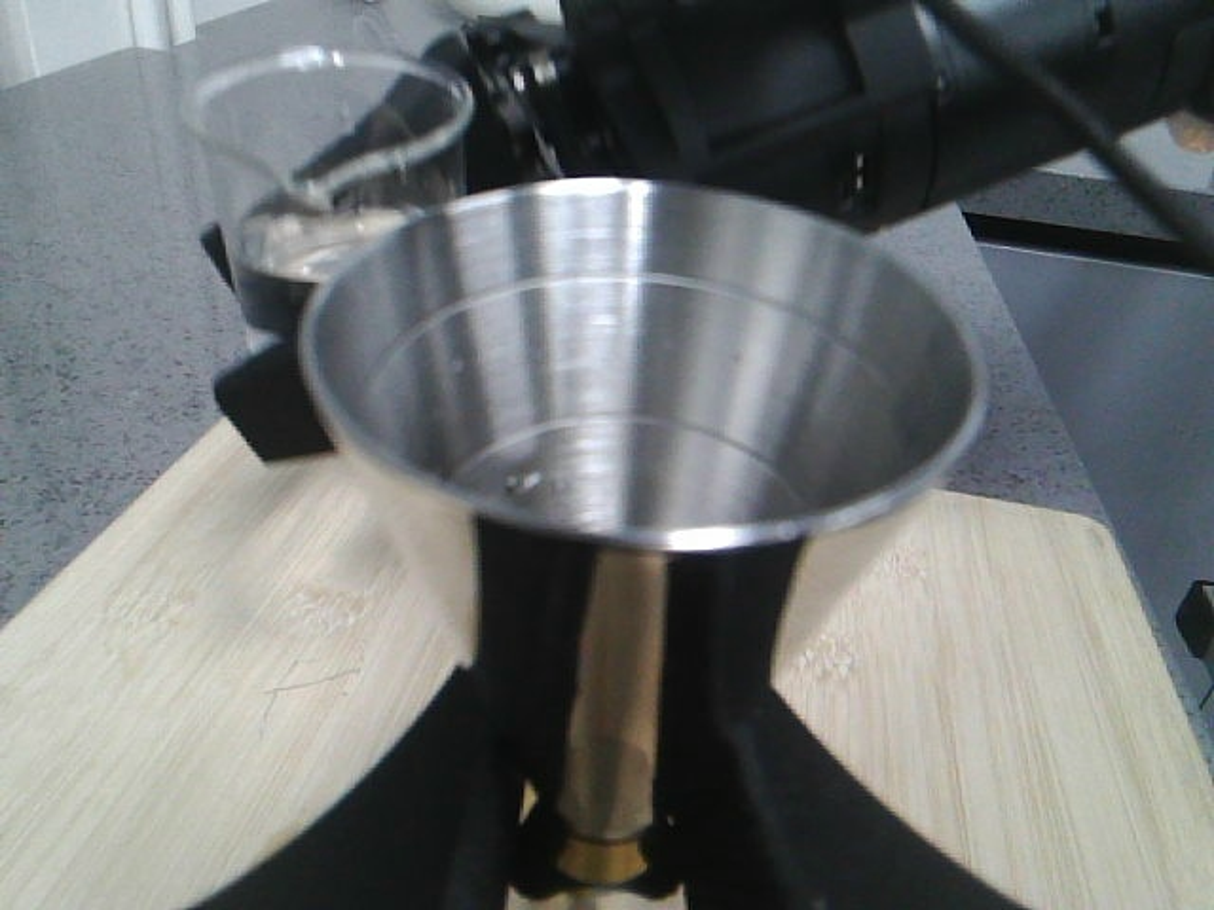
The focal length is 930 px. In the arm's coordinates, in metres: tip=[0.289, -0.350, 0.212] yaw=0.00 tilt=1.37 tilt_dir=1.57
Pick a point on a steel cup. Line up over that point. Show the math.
Steel cup: at (643, 359)
Where the gripper would land: (605, 682)
Gap right in the image ≈ 0.001 m
Gap up in the image ≈ -0.002 m
Image right, in the arm's axes = (cos(yaw), sin(yaw)) = (cos(0.00), sin(0.00)) = (1.000, 0.000)
Image up, in the arm's axes = (-sin(yaw), cos(yaw)) = (0.000, 1.000)
Move = gap right × image right + gap up × image up = 0.001 × (1.000, 0.000) + (-0.002) × (0.000, 1.000) = (0.001, -0.002) m
Target = tip + move = (0.289, -0.350) + (0.001, -0.002) = (0.290, -0.352) m
Distance to move = √(0.001² + (-0.002)²) = 0.002 m
Lined up before moving (within 0.02 m)? 0.002 < 0.02, so yes
